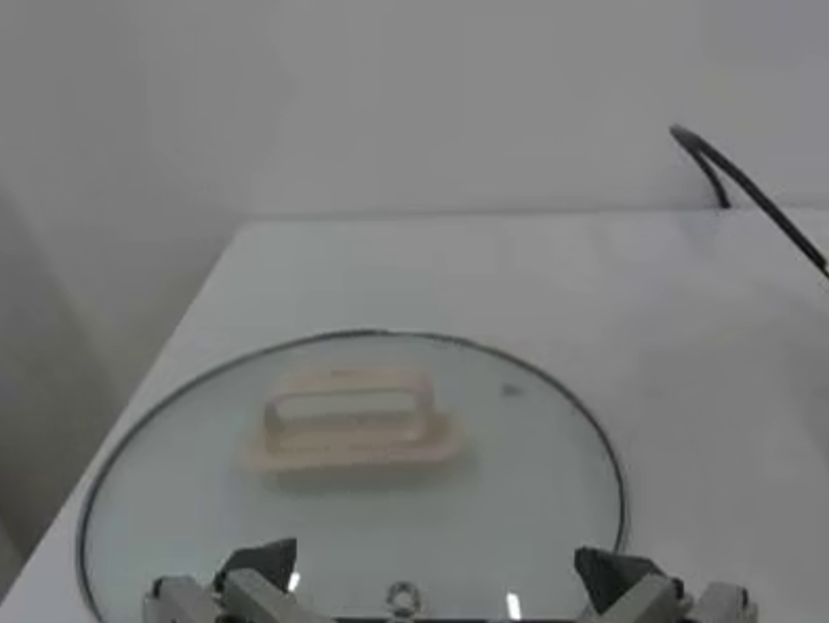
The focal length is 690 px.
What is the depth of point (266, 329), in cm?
49.7
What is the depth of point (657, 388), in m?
0.42
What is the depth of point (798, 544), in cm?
32.5
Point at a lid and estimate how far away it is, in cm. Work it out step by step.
Position in the image: (394, 447)
Endpoints: (82, 514), (616, 458)
Size in the image = √((616 − 82)² + (514 − 458)²) = 537 px
Physical size ≈ 28.0 cm
Distance = focal length × physical size / size in the image = 690 × 28.0 / 537 = 36.0 cm
